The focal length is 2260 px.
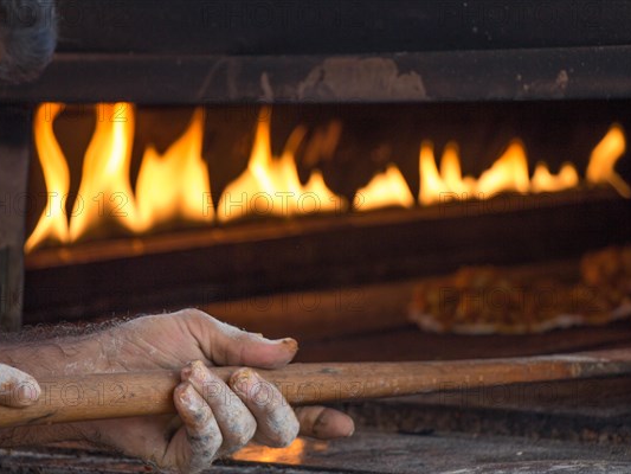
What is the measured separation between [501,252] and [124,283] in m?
2.05

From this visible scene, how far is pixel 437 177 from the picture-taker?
774cm

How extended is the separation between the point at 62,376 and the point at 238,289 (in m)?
3.93

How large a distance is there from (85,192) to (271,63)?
5.34 feet

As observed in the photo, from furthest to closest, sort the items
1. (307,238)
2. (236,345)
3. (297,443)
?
(307,238)
(297,443)
(236,345)

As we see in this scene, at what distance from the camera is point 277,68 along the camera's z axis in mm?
4632

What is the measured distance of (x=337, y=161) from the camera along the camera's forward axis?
761 centimetres

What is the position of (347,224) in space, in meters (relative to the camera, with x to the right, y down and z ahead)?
(0.11, -0.04, 7.44)

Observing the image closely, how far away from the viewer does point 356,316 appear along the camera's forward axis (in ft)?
22.8

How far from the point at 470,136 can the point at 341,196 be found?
0.67 metres

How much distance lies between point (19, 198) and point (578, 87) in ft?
4.42

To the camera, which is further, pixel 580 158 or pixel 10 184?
pixel 580 158

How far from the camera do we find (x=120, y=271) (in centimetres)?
640

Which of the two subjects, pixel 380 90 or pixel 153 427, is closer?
pixel 153 427

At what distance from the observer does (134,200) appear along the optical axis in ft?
21.0

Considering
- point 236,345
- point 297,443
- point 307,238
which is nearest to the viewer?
point 236,345

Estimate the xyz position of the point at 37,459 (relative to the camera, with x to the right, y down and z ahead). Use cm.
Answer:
(-52, 41, 419)

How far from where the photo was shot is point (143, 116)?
21.8 feet

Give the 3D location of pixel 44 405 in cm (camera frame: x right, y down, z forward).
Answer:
(-35, 22, 295)

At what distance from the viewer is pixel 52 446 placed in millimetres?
4348

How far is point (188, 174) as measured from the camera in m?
6.54

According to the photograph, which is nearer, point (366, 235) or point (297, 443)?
point (297, 443)

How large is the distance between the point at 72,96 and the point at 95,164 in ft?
4.71
